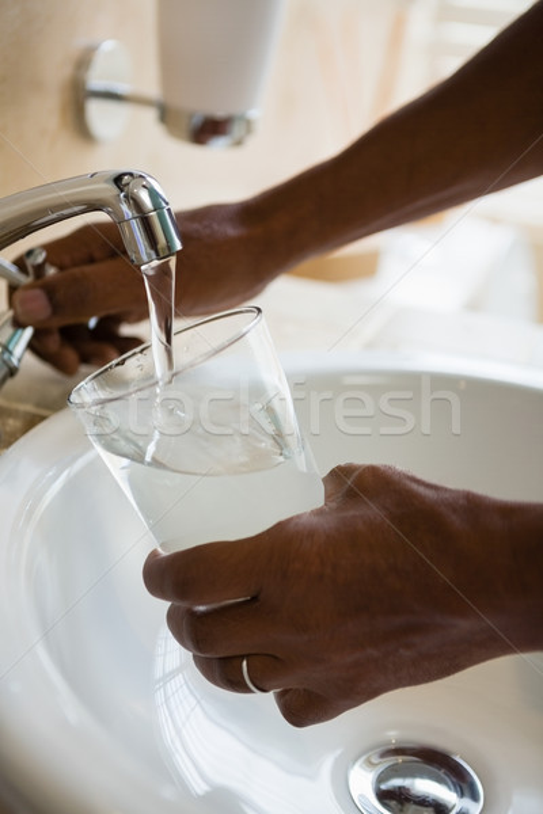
Determine the physical width of the clear glass of water located at x=204, y=434.
[1] 0.08 metres
[2] 0.04 metres
[3] 0.03 metres
[4] 0.06 metres
1
